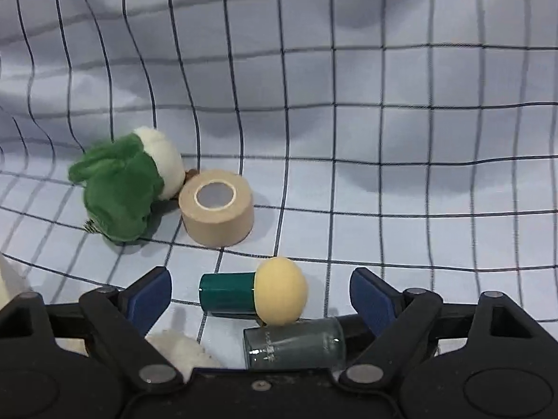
If the photo is flipped horizontally, on which side of the green plush toy would the beige tape roll appear: right or left?
left
Looking at this photo, which side of the beige tape roll holds the green plush toy, left or right?
left
Which thirds line would the wrinkled checked cloth at pixel [396, 64] have to cross the centre of the frame to reach: left or right?
left
